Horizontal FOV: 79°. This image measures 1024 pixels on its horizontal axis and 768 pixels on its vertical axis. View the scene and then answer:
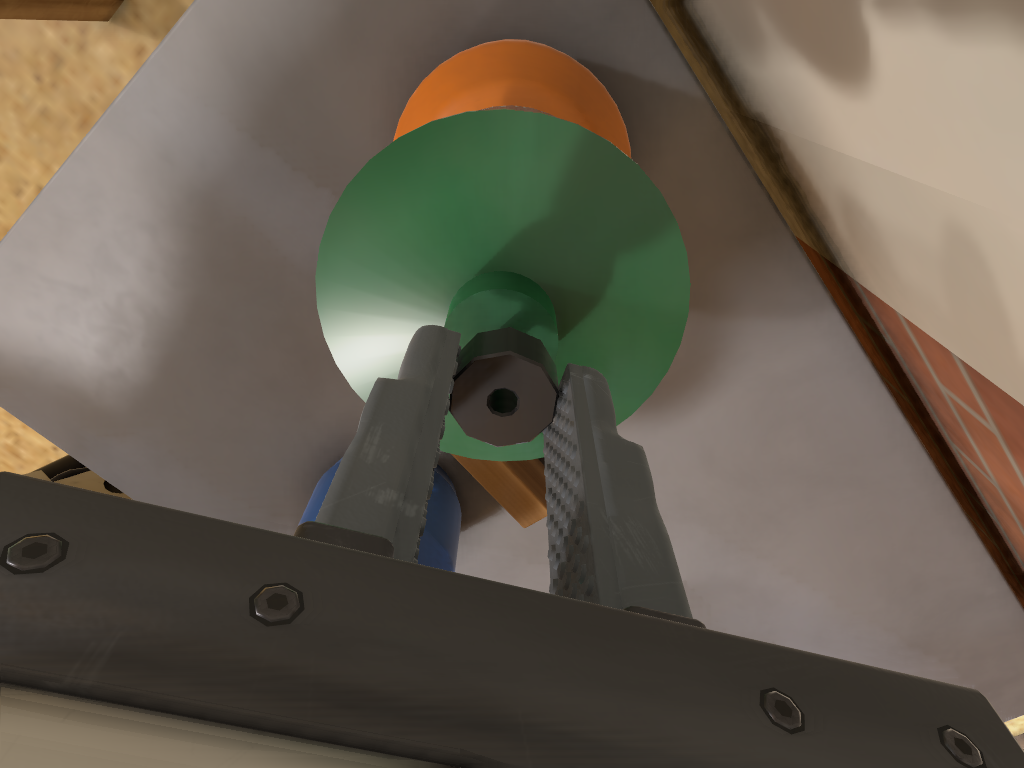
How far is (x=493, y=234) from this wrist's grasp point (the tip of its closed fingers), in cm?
4.5

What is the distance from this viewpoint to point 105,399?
0.551 metres

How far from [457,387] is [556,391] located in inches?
0.89

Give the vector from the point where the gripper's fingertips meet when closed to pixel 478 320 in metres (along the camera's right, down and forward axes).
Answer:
(-0.007, -0.016, 0.015)

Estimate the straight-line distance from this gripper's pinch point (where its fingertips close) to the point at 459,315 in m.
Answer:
0.026

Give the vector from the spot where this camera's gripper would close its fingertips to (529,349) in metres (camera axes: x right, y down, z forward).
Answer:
(0.006, -0.007, -0.010)

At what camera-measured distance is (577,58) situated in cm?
41.4

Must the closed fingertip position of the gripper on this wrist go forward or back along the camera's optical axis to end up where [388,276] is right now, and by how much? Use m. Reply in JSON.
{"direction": "forward", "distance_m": 0.028}

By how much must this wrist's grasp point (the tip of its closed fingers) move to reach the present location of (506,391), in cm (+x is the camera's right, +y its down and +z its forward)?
(0.1, 0.2, 0.1)

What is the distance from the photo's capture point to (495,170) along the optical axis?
0.549ft

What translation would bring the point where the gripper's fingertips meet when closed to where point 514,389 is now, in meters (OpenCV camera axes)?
(0.003, 0.002, -0.011)

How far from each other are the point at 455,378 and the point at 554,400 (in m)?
0.023

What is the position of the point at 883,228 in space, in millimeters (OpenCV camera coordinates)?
(207, -86, 346)

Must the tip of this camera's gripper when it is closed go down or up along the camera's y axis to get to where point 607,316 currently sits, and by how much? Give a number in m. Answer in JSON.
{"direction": "up", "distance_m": 0.019}

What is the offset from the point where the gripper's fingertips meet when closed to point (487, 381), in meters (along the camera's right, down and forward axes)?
(-0.004, 0.000, -0.012)

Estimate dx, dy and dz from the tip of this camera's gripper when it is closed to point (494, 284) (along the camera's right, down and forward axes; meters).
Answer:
(-0.003, -0.026, 0.014)

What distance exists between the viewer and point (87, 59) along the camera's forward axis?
1.062 metres

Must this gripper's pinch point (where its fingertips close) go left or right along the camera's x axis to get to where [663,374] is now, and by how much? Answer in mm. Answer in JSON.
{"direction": "right", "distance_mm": 51}

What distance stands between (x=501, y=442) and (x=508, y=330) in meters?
0.027

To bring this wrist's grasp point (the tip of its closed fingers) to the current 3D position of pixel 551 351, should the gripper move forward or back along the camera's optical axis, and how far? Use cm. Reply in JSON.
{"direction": "forward", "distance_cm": 1.9}
